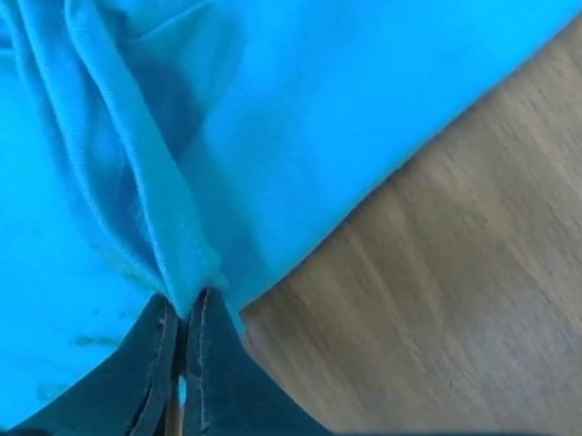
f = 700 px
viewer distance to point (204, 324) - 11.9 cm
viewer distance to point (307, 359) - 19.5 cm
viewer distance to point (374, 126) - 17.8 cm
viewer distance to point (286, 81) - 17.7 cm
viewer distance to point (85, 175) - 14.3 cm
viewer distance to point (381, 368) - 19.3 cm
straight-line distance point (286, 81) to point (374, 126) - 2.5 cm
